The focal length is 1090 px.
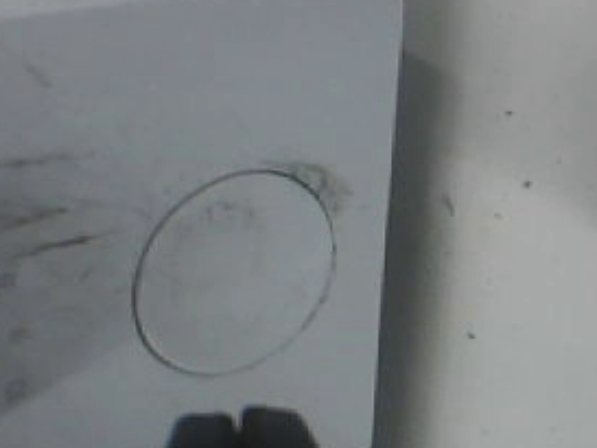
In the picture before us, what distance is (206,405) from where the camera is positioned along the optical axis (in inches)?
7.01

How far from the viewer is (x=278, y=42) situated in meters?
0.158

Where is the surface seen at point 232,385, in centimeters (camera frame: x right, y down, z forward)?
(-1.1, 2.7, 17.9)

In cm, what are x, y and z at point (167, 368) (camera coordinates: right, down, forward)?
(-2.1, 2.3, 17.0)

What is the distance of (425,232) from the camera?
8.08 inches

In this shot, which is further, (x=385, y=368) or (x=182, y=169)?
(x=385, y=368)

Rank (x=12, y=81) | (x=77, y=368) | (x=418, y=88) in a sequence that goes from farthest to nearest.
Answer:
(x=418, y=88) > (x=77, y=368) > (x=12, y=81)

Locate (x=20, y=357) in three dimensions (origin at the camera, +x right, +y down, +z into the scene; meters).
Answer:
(-0.040, 0.019, 0.156)

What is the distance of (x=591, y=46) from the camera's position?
0.521ft

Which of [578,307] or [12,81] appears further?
[578,307]

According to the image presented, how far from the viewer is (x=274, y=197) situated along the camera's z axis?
6.61 inches

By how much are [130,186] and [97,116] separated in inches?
0.47

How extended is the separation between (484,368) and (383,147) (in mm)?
47

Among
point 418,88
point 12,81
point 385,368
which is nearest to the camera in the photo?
point 12,81

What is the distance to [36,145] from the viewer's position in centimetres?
14.4

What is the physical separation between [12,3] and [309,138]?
5.0 cm

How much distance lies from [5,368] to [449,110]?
0.286ft

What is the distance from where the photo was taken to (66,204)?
0.150 meters

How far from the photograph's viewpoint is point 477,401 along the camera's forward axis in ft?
0.658

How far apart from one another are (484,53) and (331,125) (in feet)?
0.100

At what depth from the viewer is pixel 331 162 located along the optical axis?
0.171m

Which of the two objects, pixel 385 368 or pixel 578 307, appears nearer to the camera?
pixel 578 307
